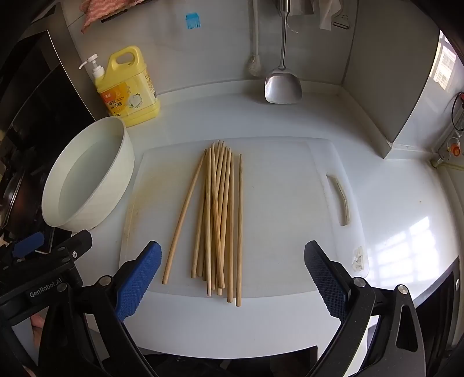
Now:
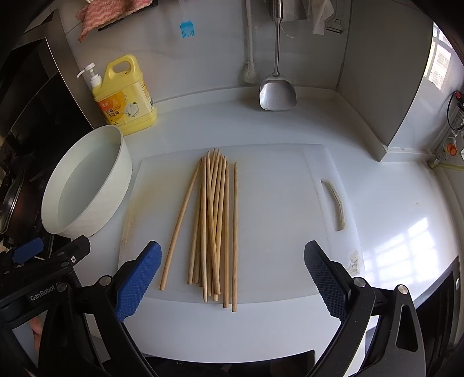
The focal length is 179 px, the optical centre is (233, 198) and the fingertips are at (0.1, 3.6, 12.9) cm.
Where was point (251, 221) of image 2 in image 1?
[256, 214]
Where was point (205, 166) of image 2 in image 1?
[209, 158]
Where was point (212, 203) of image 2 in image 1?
[216, 196]
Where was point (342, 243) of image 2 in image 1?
[346, 238]
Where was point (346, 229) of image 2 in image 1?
[351, 224]
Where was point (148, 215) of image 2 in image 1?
[150, 208]
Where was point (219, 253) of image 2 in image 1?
[223, 246]
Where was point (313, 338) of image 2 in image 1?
[315, 335]
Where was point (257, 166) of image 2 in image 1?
[263, 159]
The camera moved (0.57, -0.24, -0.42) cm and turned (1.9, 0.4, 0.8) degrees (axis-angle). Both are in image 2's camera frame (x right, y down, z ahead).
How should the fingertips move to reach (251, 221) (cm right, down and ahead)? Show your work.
Match in image 1: (256, 214)
Lens distortion: small
Corrected for the turn = (256, 214) rotated by (-1.9, -0.4, -0.8) degrees = (255, 220)
Disparity in x = 255 - 251 = 4 px, too small to triangulate
Depth by eye ≈ 26.0 cm
Right of the camera = (x - centre x) × depth / focal length = (251 - 233) × 26.0 / 179 = 2.6 cm
Down from the camera = (y - centre y) × depth / focal length = (221 - 198) × 26.0 / 179 = 3.3 cm
Offset = (right, down, depth) - fingertips = (2.6, 3.3, 26.0) - (0.1, 3.6, 12.9) = (2.5, -0.3, 13.1) cm
Between the fingers? no
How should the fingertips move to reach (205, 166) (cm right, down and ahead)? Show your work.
Match in image 1: (209, 158)
Lens distortion: small
Corrected for the turn = (209, 158) rotated by (-1.9, -0.4, -0.8) degrees = (207, 164)
Disparity in x = 207 - 205 = 2 px, too small to triangulate
Depth by eye ≈ 30.1 cm
Right of the camera = (x - centre x) × depth / focal length = (205 - 233) × 30.1 / 179 = -4.7 cm
Down from the camera = (y - centre y) × depth / focal length = (166 - 198) × 30.1 / 179 = -5.4 cm
Offset = (right, down, depth) - fingertips = (-4.7, -5.4, 30.1) - (0.1, 3.6, 12.9) = (-4.8, -9.0, 17.2) cm
Between the fingers? no
